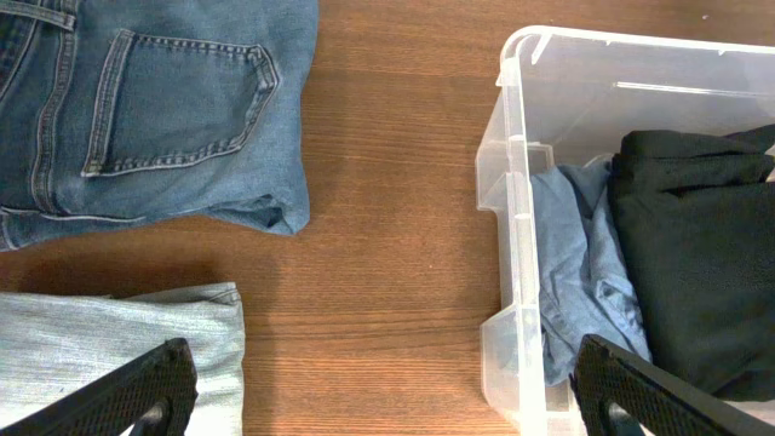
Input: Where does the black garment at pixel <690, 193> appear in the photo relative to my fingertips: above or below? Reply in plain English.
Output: In the photo, the black garment at pixel <690, 193> is above the fingertips.
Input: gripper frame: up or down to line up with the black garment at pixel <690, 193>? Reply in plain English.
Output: In the tool frame, pointing straight at the black garment at pixel <690, 193> requires the gripper to move down.
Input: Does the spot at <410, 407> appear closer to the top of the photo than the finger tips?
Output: No.
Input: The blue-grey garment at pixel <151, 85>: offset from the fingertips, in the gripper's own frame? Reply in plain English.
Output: In the tool frame, the offset from the fingertips to the blue-grey garment at pixel <151, 85> is 20.9 centimetres left, 2.6 centimetres up and 28.6 centimetres forward.
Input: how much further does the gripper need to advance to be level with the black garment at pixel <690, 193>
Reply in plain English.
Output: Moving straight along its axis, the tool tip reaches the level of the black garment at pixel <690, 193> after 22.4 centimetres.
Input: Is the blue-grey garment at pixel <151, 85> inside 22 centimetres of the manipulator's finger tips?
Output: No.
